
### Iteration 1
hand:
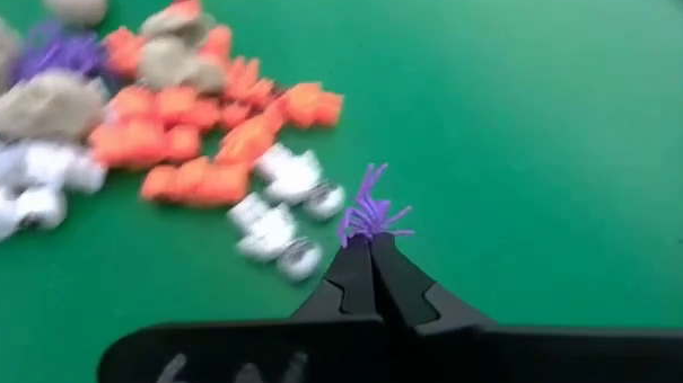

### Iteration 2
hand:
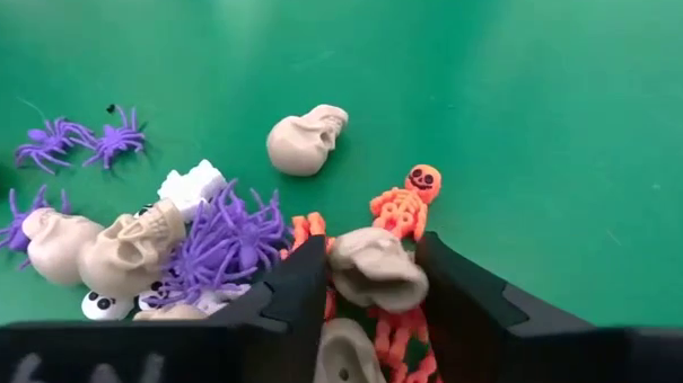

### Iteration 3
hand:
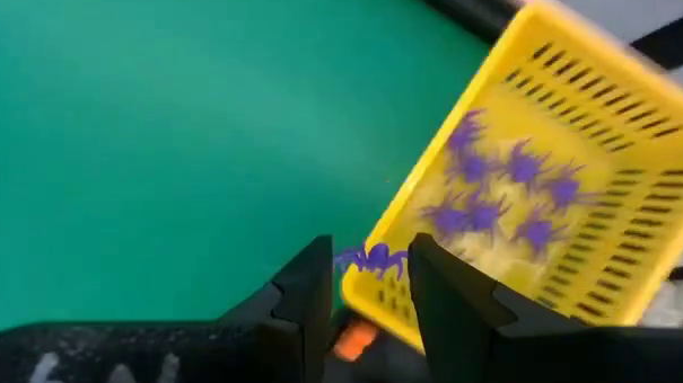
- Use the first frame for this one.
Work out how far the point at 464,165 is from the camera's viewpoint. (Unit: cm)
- 17.5 cm or so.
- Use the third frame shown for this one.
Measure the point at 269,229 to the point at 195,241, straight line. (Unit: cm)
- I get 4.6 cm.
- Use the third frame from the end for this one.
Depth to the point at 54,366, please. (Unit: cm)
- Approximately 10.6 cm.
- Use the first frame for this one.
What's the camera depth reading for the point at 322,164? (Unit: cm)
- Its depth is about 15.9 cm.
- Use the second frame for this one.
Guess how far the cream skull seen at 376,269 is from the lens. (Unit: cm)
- Its depth is about 9.5 cm.
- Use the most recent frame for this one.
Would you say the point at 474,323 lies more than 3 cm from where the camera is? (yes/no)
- yes
